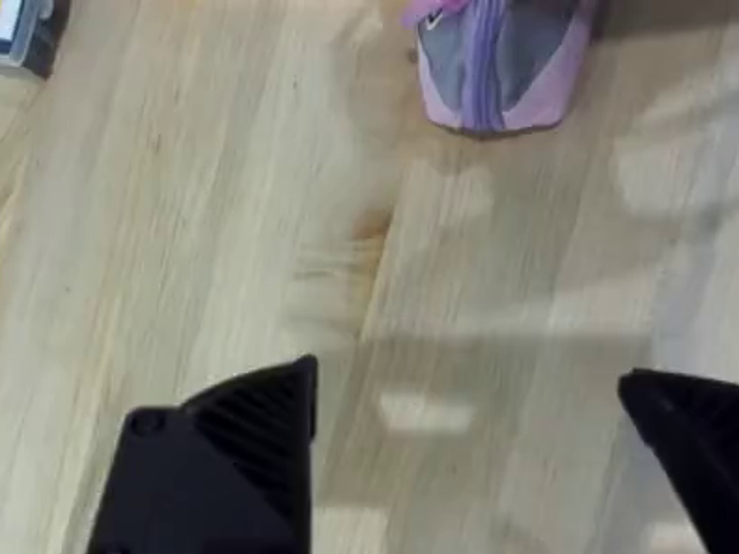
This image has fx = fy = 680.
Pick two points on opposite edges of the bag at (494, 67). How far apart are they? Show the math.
Real span ~ 7.7 cm
Edge pixels: (420, 67), (579, 67)
Span in pixels = 579 - 420 = 159 px
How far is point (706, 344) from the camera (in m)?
0.330
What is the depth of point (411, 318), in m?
0.361
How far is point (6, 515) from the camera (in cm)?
41.8
